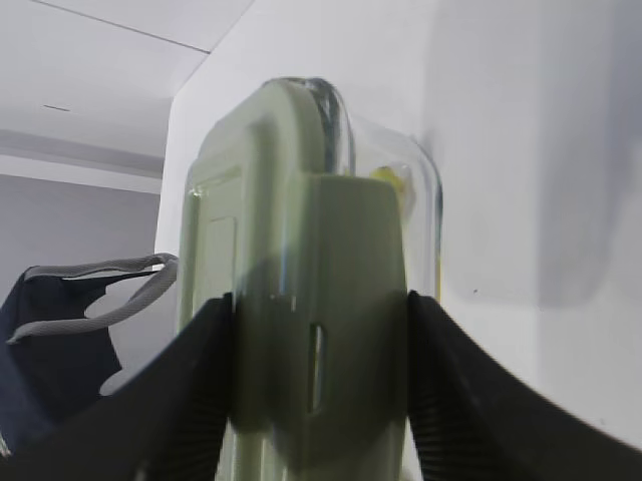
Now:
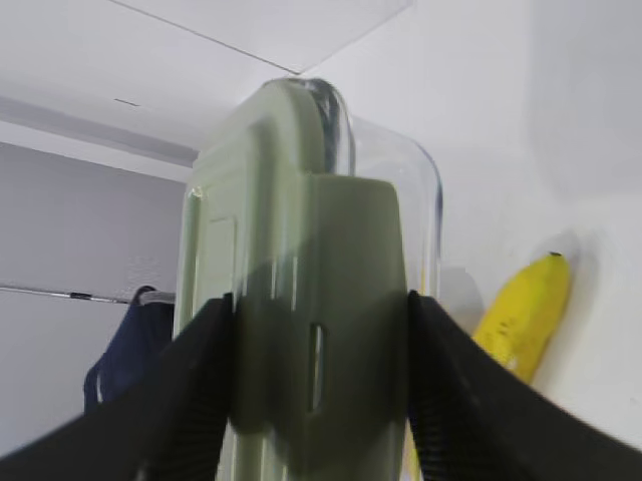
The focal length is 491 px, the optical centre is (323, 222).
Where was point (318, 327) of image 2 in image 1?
moved
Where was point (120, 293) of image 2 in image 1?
hidden
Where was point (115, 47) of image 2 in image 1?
[23, 46]
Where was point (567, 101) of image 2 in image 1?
[407, 17]
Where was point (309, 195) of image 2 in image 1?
moved
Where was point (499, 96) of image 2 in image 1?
[358, 29]
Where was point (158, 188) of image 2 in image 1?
[110, 199]
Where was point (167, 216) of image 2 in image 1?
[121, 227]
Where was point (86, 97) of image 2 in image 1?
[14, 107]
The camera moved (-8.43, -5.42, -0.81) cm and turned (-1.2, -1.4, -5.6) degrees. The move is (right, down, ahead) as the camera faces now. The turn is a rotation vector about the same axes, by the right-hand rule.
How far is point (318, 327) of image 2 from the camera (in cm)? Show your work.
Same point in image 1: it moved, so can't triangulate
Depth by eye ≈ 10.0 cm
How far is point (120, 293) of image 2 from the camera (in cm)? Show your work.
Same point in image 1: hidden, so can't triangulate
Depth by eye ≈ 127.6 cm
